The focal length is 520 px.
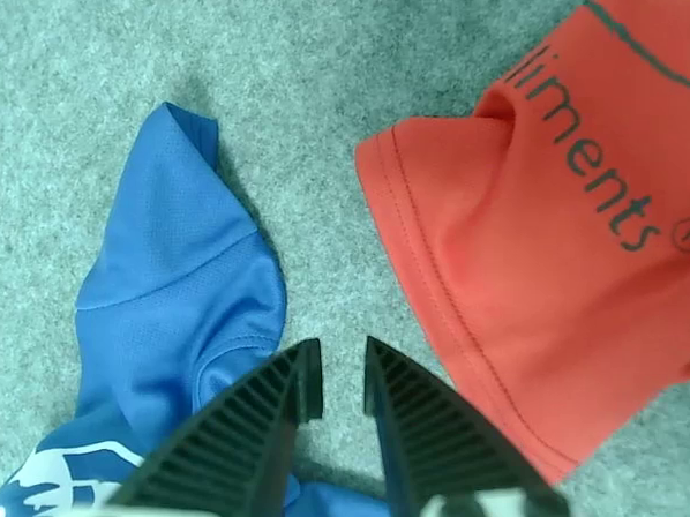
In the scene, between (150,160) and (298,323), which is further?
(298,323)

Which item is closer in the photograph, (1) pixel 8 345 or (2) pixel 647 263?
(2) pixel 647 263

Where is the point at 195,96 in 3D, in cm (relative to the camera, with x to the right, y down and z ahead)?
(-6.5, -7.0, 22.9)

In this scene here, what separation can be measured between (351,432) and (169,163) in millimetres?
138

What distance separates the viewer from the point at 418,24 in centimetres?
20.1

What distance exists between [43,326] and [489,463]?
25.6 centimetres

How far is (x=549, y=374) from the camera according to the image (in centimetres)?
18.4

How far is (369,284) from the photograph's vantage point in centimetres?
22.1

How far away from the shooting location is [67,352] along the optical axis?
268 millimetres

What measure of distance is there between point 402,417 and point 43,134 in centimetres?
23.5

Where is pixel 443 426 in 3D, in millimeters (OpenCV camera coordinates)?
(18, 31, 96)

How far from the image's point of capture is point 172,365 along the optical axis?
23.1 cm

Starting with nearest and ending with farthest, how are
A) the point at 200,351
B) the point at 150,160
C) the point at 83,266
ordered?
1. the point at 150,160
2. the point at 200,351
3. the point at 83,266

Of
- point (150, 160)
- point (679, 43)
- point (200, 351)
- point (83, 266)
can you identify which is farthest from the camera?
point (83, 266)

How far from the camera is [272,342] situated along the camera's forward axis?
0.748ft

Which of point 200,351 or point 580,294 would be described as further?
point 200,351

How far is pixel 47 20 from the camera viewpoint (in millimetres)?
243

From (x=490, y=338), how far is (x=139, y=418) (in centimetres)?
15.6

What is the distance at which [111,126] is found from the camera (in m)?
0.242

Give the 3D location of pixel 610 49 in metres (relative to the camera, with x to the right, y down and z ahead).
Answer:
(0.089, -0.070, 0.175)

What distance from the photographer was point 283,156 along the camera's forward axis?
22.3cm

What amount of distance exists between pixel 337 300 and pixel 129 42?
146 millimetres

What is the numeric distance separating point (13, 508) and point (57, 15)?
0.728ft
